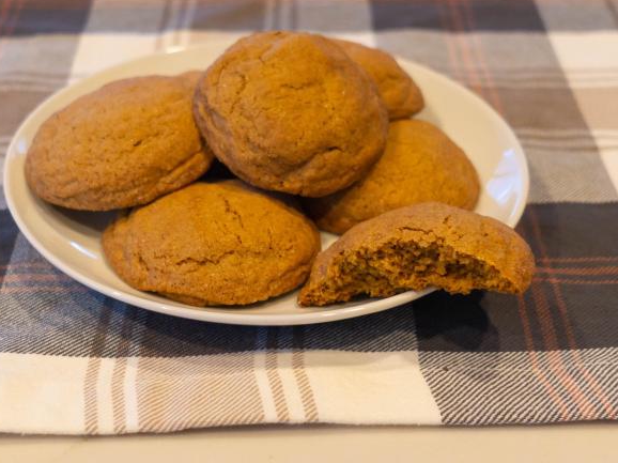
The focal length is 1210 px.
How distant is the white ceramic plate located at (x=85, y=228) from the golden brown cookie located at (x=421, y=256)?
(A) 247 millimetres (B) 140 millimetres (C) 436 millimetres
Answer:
B
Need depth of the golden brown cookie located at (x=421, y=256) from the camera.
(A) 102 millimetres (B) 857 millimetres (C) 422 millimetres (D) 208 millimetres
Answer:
C
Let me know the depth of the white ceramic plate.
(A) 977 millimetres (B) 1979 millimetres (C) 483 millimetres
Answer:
C
